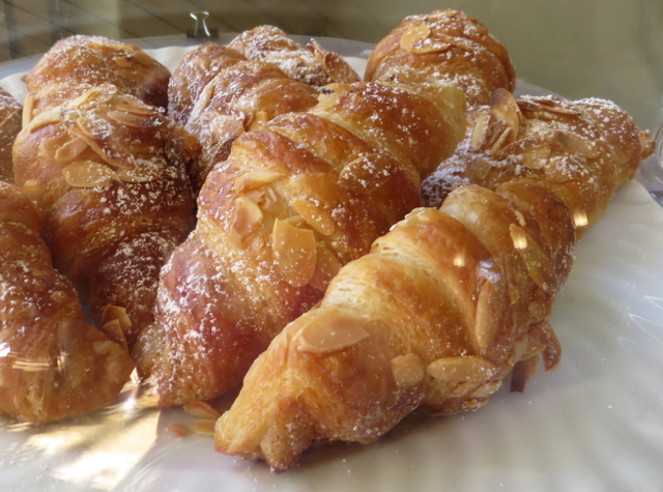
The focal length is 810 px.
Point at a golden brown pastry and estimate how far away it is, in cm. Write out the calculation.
Pixel: (411, 326)
Opposite edges: (222, 451), (570, 221)
Apparent span = sqrt((570 - 222)^2 + (451 - 221)^2) = 417 px
Real span ≈ 11.8 cm
Depth = focal length * real span / apparent span = 810 * 11.8 / 417 = 22.9 cm
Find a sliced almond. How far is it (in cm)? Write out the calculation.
Pixel: (330, 331)
Opposite edges: (297, 340), (364, 323)
Apparent span = sqrt((364 - 297)^2 + (340 - 323)^2) = 69 px
Real span ≈ 1.9 cm
Depth = focal length * real span / apparent span = 810 * 1.9 / 69 = 22.3 cm
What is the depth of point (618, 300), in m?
0.30
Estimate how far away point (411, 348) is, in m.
0.23
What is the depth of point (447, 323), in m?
0.23
